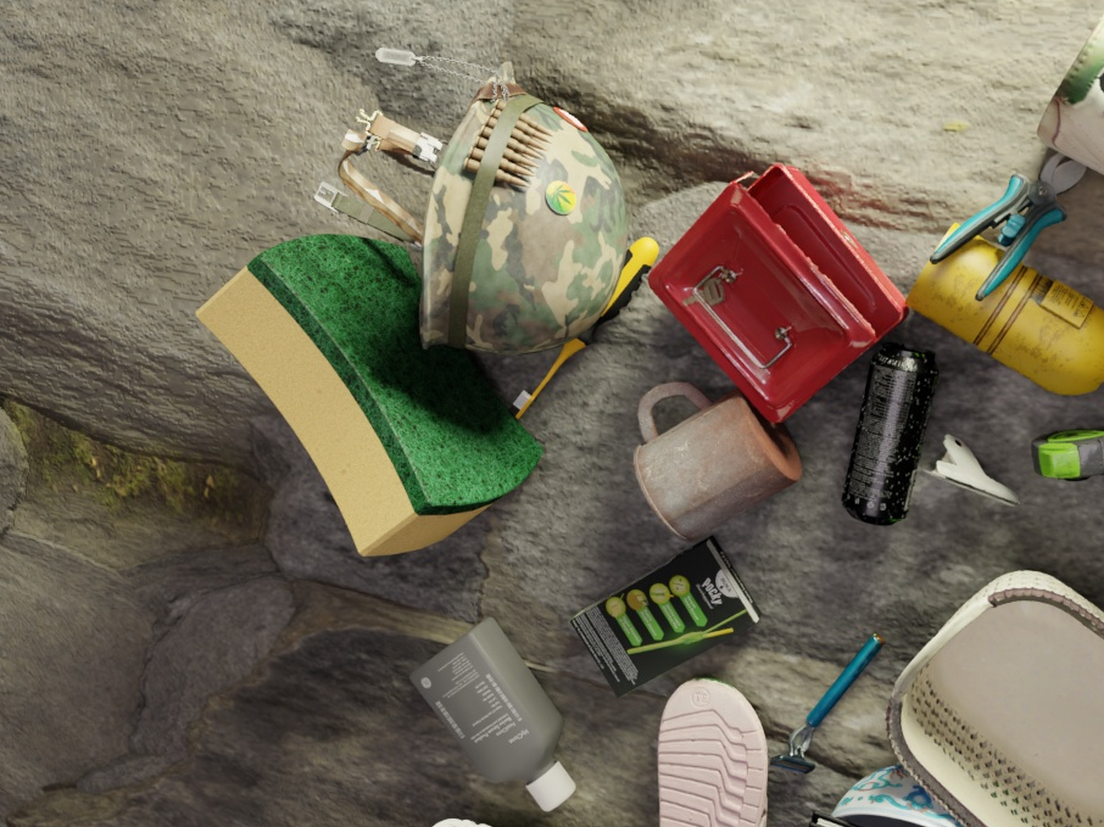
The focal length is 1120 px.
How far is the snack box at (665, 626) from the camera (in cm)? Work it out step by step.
Opposite edges: (592, 659), (738, 575)
Physical size across the view ≈ 14.4 cm
Size in pixels = √((738 - 592)² + (659 - 575)²) = 168 px
Distance from the camera = focal length × physical size / size in pixels = 1120 × 14.4 / 168 = 96.0 cm
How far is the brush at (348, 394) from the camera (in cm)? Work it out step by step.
Opposite edges: (275, 245), (468, 521)
Physical size across the view ≈ 27.0 cm
Size in pixels = √((468 - 275)² + (521 - 245)²) = 337 px
Distance from the camera = focal length × physical size / size in pixels = 1120 × 27.0 / 337 = 89.7 cm
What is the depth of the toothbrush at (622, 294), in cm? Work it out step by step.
Opposite edges: (655, 239), (520, 418)
Physical size across the view ≈ 18.6 cm
Size in pixels = √((655 - 520)² + (418 - 239)²) = 224 px
Distance from the camera = focal length × physical size / size in pixels = 1120 × 18.6 / 224 = 93.0 cm
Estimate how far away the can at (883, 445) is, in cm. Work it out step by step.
Opposite edges: (909, 346), (868, 523)
Physical size across the view ≈ 14.0 cm
Size in pixels = √((909 - 868)² + (523 - 346)²) = 182 px
Distance from the camera = focal length × physical size / size in pixels = 1120 × 14.0 / 182 = 86.2 cm
